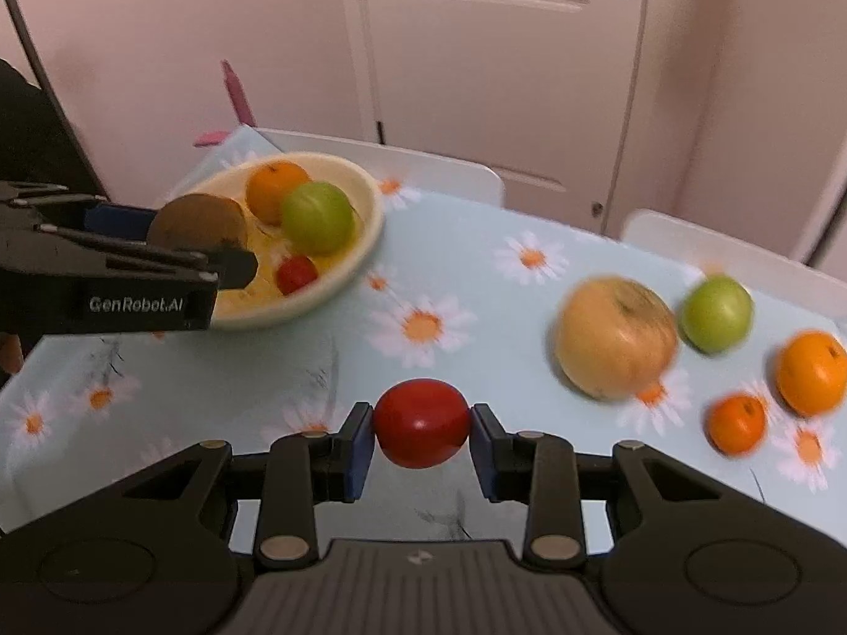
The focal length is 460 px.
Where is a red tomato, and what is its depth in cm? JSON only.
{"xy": [420, 423], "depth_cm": 12.7}
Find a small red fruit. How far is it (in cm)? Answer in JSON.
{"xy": [296, 273], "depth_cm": 30.1}
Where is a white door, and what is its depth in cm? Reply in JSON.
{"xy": [505, 48], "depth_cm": 104.7}
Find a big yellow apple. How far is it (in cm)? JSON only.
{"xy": [615, 336], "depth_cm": 21.8}
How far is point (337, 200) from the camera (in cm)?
32.2
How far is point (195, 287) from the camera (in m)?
0.136
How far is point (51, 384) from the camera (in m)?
0.286
